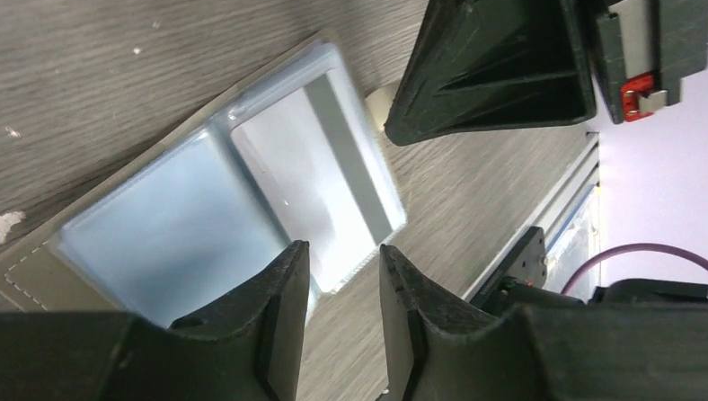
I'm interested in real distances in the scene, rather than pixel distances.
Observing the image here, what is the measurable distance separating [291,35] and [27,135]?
0.105 m

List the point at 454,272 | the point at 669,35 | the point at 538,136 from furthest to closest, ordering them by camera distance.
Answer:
the point at 538,136 > the point at 454,272 > the point at 669,35

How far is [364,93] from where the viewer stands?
20.6cm

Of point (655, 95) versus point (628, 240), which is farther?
point (628, 240)

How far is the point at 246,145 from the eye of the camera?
142 mm

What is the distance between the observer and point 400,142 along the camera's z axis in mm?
172

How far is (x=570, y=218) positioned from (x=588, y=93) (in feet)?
1.256

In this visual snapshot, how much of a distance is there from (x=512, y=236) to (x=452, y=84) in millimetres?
257

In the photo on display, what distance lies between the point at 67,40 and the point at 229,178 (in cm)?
6.3

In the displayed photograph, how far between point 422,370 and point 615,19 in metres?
0.094

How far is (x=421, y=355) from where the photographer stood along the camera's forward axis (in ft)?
0.220

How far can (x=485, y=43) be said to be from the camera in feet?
0.414

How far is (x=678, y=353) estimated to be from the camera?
0.104 ft

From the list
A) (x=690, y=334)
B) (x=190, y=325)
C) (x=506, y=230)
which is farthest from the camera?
(x=506, y=230)

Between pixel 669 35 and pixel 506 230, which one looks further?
pixel 506 230

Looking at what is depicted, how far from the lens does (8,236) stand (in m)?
0.112

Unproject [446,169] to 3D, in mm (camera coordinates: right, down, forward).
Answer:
(65, -21, 271)

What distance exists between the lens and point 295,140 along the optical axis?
0.501 feet

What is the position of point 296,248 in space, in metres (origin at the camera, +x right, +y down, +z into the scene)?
(-0.020, 0.017, 0.135)

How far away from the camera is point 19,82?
11.0 centimetres

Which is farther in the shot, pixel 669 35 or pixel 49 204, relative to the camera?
pixel 49 204

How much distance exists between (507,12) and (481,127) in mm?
49

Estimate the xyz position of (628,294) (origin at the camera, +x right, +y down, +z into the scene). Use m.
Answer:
(0.187, 0.064, 0.264)
